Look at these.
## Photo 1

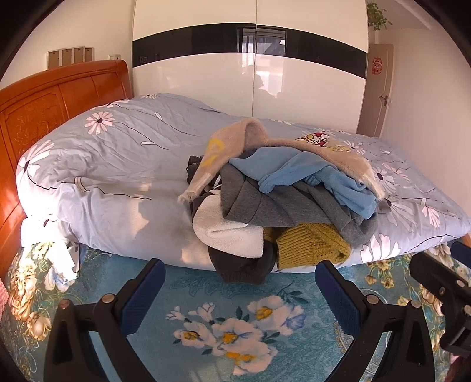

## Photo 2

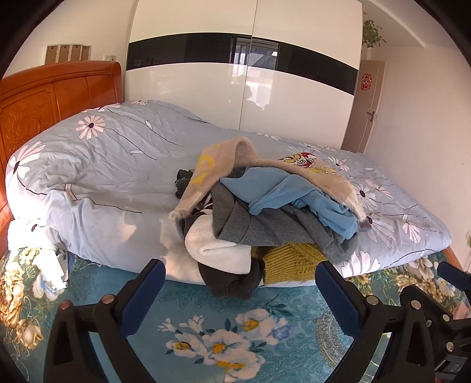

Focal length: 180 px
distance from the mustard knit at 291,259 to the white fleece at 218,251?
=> 13.8 cm.
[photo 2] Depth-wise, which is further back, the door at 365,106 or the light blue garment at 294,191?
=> The door.
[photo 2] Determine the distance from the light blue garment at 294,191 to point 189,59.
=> 146.4 cm.
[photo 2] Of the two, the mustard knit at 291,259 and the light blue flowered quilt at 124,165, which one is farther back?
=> The light blue flowered quilt.
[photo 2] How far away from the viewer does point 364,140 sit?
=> 226.4 cm.
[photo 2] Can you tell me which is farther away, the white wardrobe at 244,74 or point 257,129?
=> Point 257,129.
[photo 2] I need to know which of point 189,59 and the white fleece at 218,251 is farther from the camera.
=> Point 189,59.
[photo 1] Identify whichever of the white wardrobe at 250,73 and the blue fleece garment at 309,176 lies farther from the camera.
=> The white wardrobe.
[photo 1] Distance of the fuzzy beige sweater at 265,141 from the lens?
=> 39.3 cm.
